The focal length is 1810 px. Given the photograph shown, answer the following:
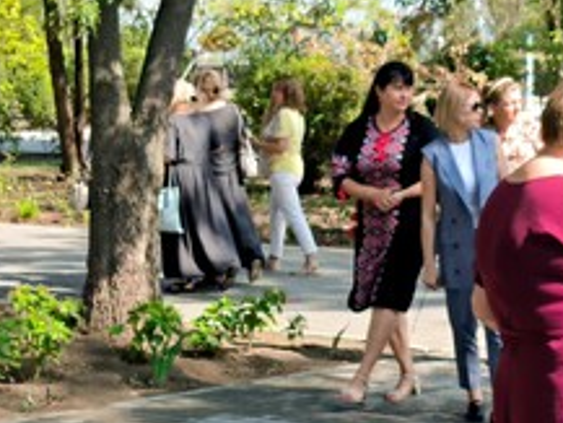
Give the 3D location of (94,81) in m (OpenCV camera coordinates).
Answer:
(-1.27, -0.89, 12.47)

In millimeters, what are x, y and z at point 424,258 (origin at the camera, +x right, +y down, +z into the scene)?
(741, 243, 9404)

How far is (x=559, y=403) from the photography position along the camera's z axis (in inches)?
190

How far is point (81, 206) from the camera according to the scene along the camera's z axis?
923 inches

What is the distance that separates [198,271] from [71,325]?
3471 mm

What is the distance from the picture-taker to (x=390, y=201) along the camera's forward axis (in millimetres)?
9992

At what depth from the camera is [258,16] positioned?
2776 cm

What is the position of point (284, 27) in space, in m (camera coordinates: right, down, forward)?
(0.04, -2.78, 27.37)

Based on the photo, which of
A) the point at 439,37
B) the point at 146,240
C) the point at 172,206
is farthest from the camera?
the point at 439,37

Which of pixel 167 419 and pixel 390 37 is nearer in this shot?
pixel 167 419

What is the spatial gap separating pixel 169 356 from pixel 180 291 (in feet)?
15.8

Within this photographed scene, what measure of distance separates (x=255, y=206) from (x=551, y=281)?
18340mm

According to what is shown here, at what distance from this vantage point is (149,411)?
1022 cm

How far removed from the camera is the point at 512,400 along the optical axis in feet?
16.3

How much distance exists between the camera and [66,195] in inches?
1022

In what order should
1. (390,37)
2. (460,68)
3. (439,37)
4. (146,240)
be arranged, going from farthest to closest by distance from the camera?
(439,37) > (390,37) > (460,68) > (146,240)

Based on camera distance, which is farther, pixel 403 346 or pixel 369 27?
pixel 369 27

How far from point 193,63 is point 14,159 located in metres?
6.63

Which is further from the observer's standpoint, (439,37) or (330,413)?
(439,37)

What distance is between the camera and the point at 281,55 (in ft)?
86.6

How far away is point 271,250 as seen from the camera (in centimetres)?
1758

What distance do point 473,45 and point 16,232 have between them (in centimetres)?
822

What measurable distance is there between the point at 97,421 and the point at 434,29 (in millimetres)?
24152
